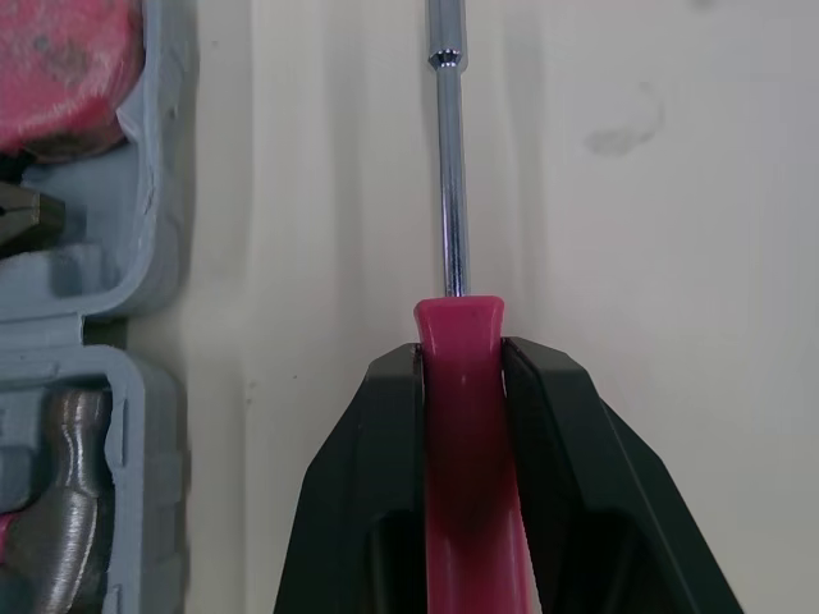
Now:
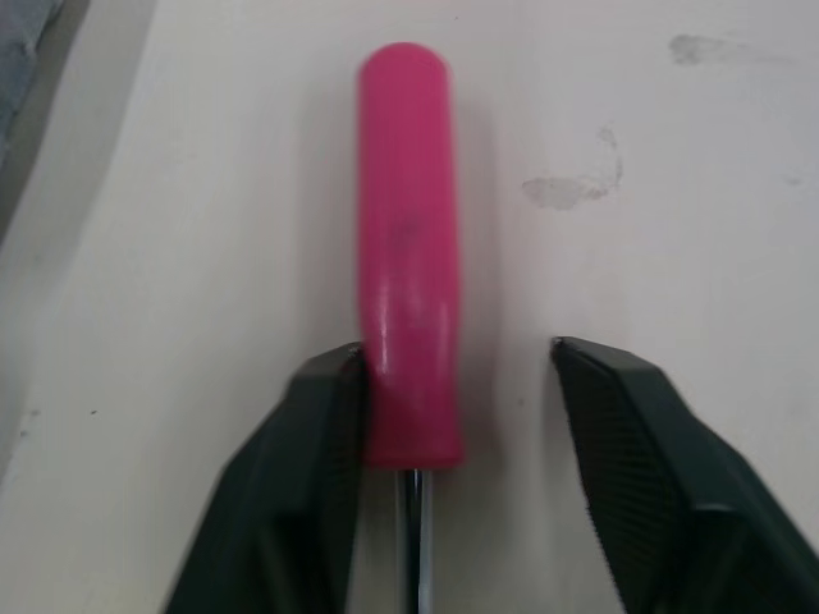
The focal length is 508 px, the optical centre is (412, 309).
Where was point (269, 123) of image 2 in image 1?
[365, 130]
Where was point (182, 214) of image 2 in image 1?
[316, 214]
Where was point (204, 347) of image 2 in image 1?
[359, 309]
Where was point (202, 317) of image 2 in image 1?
[352, 288]
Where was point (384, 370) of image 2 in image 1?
moved
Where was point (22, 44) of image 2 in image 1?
[170, 107]
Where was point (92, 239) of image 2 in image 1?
[254, 246]
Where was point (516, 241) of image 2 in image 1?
[579, 186]
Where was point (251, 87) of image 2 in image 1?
[343, 103]
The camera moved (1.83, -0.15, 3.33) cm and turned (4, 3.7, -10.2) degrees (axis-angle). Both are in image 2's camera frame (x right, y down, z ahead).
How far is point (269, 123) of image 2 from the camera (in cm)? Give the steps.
In image 1: (365, 130)
Lens distortion: small
Corrected for the turn = (365, 130) rotated by (-4, -3.7, 10.2) degrees = (362, 160)
Disparity in x = 362 - 269 = 93 px
Pixels from centre = 362 - 412 = -50 px
Depth = (focal length * move right - pixels from centre * move ahead) / disparity = (508 * 1.83 - (-50) * 3.33) / 93 = (929.64 - (-166.5)) / 93 = 1096.14 / 93 = 11.8 cm
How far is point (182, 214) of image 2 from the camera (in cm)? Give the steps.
In image 1: (316, 214)
Lens distortion: small
Corrected for the turn = (316, 214) rotated by (-4, -3.7, 10.2) degrees = (298, 231)
Disparity in x = 298 - 182 = 116 px
Pixels from centre = 298 - 412 = -114 px
Depth = (focal length * move right - pixels from centre * move ahead) / disparity = (508 * 1.83 - (-114) * 3.33) / 116 = (929.64 - (-379.62)) / 116 = 1309.26 / 116 = 11.3 cm
